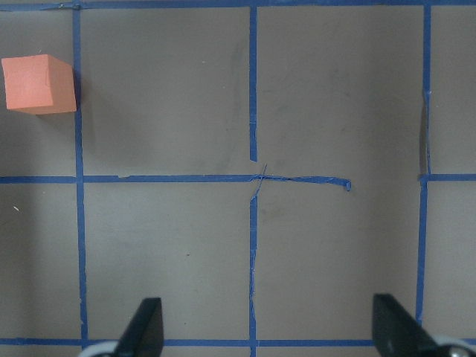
What three-part shift, in the hand's frame, reaches the small orange matte foam cube near <39, 81>? No need to be exact. Answer in a sentence.

From the current fingertip position, the small orange matte foam cube near <39, 81> is reached by moving 259 mm left, 150 mm up and 274 mm forward.

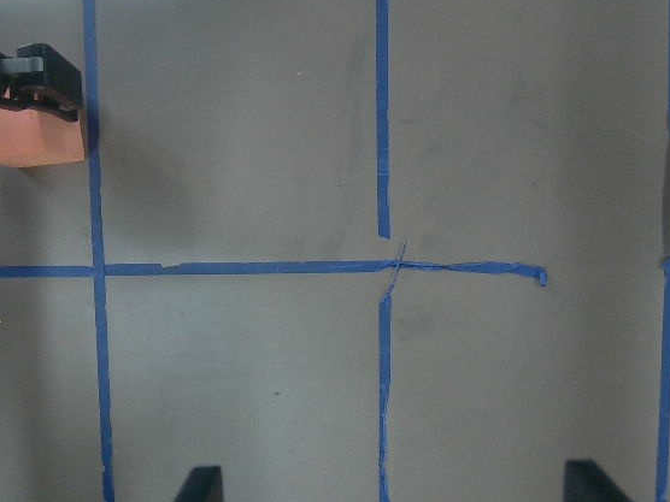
What three-part shift, in the hand's frame, reaches the small orange matte foam cube near <28, 137>? No need to be exact. Answer in a sentence.

From the current fingertip position, the small orange matte foam cube near <28, 137> is reached by moving 251 mm left, 132 mm up and 264 mm forward.

